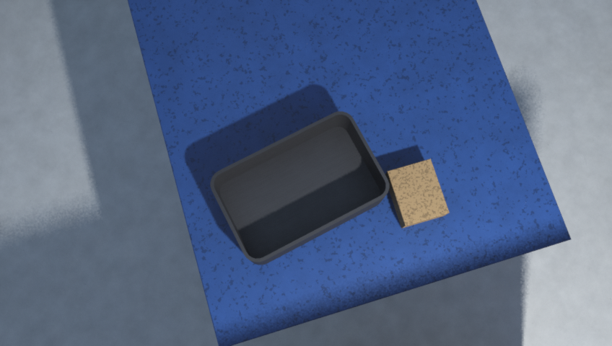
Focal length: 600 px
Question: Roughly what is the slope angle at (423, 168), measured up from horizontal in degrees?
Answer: 0°

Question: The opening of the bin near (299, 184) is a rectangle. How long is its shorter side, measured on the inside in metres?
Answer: 0.17 metres

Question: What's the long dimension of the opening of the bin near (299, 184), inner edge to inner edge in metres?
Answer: 0.28 metres

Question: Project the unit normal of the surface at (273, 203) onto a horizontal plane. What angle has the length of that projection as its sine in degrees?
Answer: 0°

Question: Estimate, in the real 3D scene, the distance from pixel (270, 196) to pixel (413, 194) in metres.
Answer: 0.27 metres

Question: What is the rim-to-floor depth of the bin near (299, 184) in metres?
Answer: 0.08 metres

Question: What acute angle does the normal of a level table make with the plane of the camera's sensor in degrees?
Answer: 78°

